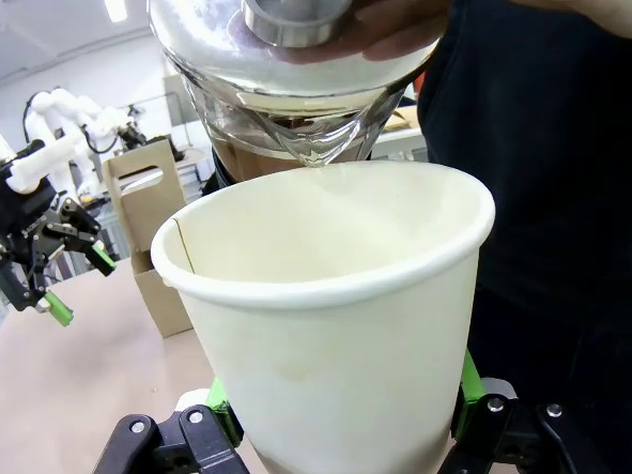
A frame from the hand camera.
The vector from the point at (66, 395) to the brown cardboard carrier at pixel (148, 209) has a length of 26.0 cm.
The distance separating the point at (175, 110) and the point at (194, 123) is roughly 36.7 cm.
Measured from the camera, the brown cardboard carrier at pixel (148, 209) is 48.2 cm away.
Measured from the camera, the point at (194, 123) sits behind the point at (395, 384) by 576.2 cm.
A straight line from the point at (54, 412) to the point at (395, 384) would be 43.7 cm long.
